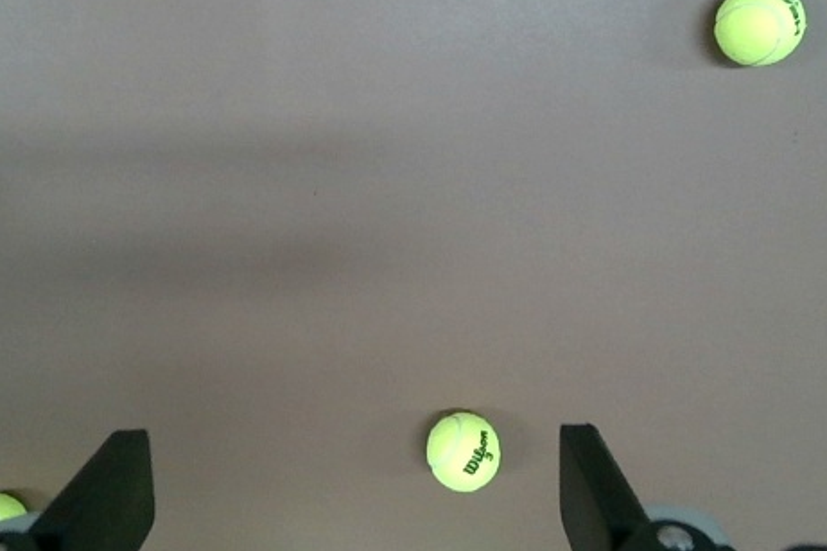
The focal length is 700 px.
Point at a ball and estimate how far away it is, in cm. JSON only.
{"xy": [463, 451], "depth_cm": 61.8}
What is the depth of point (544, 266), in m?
0.637
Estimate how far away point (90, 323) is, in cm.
65.4
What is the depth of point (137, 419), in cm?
67.3
